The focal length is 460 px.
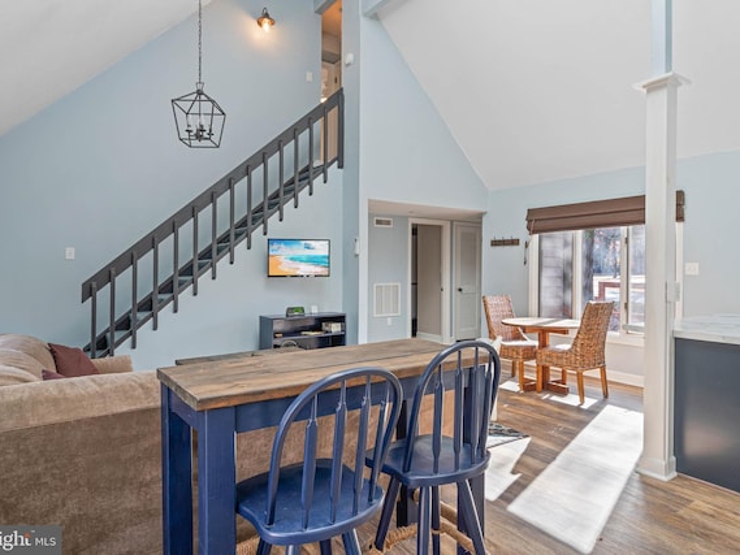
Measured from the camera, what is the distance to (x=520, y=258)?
20.3ft

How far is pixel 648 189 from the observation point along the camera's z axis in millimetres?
2862

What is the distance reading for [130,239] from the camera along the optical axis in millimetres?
5163

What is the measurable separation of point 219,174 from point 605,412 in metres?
4.91

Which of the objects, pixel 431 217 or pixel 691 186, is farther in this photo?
pixel 431 217

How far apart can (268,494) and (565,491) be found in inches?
81.1

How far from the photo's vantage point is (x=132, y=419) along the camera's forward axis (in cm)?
171

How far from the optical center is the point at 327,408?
146 centimetres

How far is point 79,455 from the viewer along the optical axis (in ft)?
5.34

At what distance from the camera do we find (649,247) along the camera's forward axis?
284cm

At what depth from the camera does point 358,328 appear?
5.34 m

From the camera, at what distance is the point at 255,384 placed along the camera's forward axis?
1387 mm

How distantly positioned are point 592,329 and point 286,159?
13.7 ft

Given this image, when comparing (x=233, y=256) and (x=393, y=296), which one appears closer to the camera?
(x=233, y=256)

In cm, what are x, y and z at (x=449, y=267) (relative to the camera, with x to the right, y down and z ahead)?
(134, -18, 776)

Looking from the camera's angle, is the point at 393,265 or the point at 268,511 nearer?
the point at 268,511

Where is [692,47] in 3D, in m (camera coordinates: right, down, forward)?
(2.63, -1.88, 3.69)

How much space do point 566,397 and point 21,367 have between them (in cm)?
431

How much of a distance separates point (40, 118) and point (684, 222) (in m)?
6.42

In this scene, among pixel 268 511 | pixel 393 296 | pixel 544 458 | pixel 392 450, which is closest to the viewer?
pixel 268 511

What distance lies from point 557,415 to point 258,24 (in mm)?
5697

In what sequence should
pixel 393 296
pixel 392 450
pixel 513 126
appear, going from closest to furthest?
pixel 392 450, pixel 513 126, pixel 393 296

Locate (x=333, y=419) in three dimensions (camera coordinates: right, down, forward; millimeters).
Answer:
(-159, 626, 2058)
